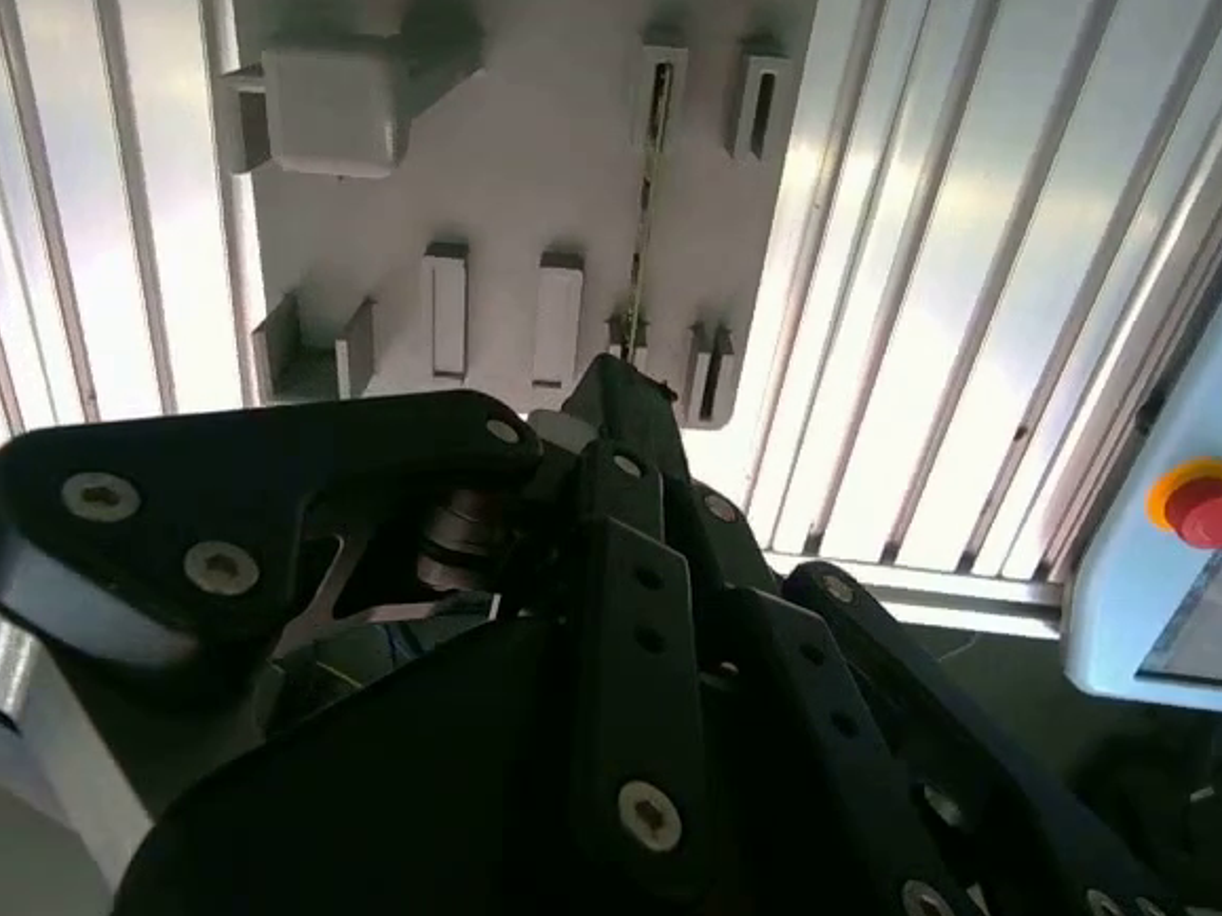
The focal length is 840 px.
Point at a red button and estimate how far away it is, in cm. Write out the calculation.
Location: (1206, 509)
Endpoints: (1205, 478), (1205, 547)
Apparent size = 547 - 478 = 69 px
Actual size: about 2.9 cm
Distance from the camera = focal length * actual size / apparent size = 840 * 2.9 / 69 = 35.3 cm
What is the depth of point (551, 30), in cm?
29.7
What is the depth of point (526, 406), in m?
0.376
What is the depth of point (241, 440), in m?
0.090
